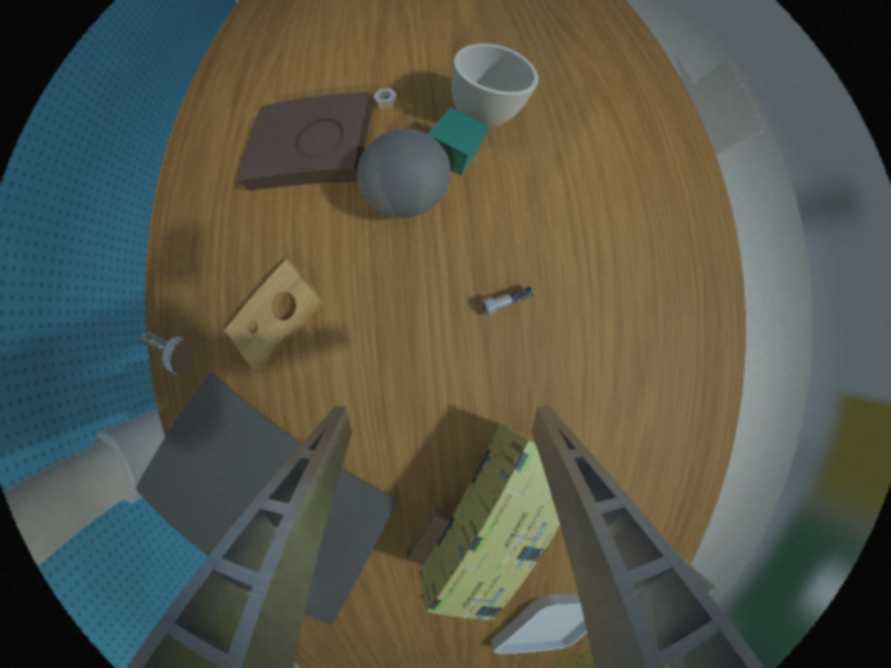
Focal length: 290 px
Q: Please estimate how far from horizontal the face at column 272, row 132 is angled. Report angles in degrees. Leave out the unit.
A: 0
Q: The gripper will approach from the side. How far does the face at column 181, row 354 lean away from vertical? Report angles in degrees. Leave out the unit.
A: 0
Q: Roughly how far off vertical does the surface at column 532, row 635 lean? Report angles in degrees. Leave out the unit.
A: 89
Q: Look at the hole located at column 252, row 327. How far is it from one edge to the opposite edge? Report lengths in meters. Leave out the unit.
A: 0.009
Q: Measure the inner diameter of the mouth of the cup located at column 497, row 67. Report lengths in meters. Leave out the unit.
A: 0.052
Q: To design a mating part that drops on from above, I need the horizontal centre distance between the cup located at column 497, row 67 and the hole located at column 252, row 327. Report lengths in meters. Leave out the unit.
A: 0.237
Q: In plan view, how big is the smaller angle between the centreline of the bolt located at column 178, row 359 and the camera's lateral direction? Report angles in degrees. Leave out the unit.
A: 16
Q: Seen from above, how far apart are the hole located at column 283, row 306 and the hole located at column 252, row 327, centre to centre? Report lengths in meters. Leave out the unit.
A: 0.029
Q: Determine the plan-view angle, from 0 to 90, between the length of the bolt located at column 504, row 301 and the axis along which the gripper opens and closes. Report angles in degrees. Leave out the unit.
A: 20
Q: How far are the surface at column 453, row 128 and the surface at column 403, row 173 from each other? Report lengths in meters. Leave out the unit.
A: 0.062
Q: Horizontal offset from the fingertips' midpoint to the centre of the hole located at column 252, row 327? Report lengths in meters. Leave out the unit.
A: 0.126
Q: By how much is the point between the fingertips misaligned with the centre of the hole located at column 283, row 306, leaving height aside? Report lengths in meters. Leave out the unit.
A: 0.107
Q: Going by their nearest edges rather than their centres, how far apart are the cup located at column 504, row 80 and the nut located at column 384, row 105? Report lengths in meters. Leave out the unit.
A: 0.045
